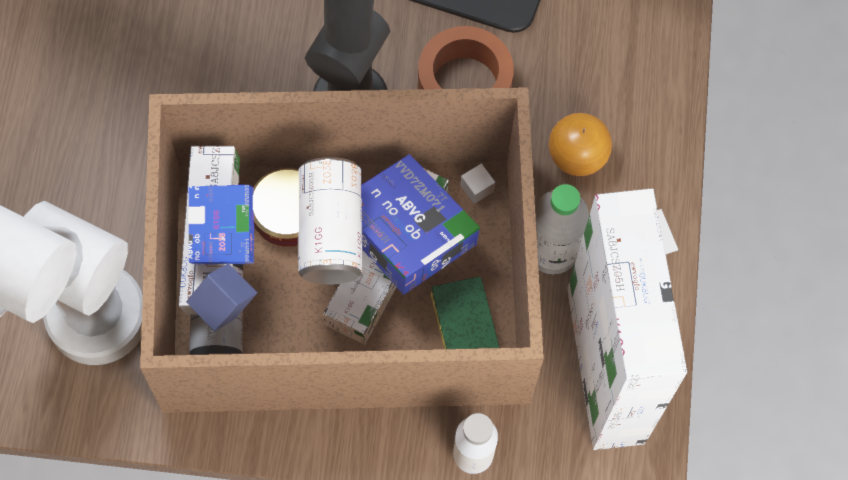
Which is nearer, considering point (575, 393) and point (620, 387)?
point (620, 387)

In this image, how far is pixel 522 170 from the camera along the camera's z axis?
68.06 inches

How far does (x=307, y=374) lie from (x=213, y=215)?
19.9cm

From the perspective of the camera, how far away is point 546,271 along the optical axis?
186.4 centimetres

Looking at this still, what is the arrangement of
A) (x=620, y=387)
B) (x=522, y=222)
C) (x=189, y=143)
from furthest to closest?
1. (x=189, y=143)
2. (x=522, y=222)
3. (x=620, y=387)

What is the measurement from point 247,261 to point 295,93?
185 millimetres

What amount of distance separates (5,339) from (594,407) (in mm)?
649

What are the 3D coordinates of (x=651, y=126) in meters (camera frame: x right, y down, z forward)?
(0.265, -0.132, 1.937)

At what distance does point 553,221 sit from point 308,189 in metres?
0.260

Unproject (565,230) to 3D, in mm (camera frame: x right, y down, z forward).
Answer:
(150, -10, 1759)

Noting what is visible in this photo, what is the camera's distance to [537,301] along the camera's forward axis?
1.678m

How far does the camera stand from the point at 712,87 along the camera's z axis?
2805 mm

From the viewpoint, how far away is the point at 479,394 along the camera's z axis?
1.772 m

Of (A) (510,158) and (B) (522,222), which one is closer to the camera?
(B) (522,222)

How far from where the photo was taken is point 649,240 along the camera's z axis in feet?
5.209

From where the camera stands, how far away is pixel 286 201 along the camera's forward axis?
6.082ft

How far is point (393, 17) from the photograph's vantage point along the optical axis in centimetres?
198.2
